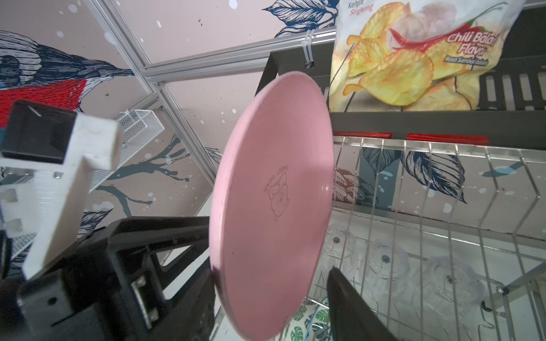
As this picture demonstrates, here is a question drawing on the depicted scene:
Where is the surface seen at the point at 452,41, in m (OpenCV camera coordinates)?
(0.173, -0.113, 0.183)

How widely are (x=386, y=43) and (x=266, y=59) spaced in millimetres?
206

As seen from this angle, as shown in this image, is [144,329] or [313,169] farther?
[313,169]

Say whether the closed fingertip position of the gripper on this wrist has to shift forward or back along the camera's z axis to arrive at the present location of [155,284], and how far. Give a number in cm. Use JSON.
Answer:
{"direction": "forward", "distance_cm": 1.9}

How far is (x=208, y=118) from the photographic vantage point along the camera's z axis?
0.596 metres

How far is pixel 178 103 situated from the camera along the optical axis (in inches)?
23.51

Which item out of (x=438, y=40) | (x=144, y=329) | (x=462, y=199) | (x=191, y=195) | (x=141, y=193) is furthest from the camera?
(x=191, y=195)

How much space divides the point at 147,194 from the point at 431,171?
76.2 centimetres

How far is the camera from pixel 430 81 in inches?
7.62

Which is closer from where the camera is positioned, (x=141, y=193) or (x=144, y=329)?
(x=144, y=329)

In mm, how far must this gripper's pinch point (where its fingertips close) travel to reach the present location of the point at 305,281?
120

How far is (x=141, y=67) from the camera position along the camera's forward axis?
0.511m

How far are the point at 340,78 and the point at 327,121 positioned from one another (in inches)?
3.79

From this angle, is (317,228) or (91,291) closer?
(91,291)

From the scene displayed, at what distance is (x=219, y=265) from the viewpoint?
0.086 m

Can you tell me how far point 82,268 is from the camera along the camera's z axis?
3.97 inches

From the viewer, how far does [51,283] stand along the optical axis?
83 millimetres

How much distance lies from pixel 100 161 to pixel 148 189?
0.556m

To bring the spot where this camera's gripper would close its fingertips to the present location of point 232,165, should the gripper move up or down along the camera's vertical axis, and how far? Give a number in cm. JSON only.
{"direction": "up", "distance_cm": 5.1}

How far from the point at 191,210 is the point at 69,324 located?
69.9 cm

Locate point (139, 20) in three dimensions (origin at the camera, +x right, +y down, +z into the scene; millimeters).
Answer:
(-311, -323, 449)

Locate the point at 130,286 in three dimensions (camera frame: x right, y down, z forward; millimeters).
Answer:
(-74, 58, 101)

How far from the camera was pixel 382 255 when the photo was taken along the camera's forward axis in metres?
0.329

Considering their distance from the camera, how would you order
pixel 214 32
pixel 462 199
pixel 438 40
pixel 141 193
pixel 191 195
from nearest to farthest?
pixel 438 40
pixel 214 32
pixel 462 199
pixel 141 193
pixel 191 195

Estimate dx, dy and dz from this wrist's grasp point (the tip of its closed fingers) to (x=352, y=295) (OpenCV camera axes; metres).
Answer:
(0.032, -0.004, -0.021)

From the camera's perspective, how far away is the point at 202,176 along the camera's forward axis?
771mm

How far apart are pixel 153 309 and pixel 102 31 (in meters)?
0.612
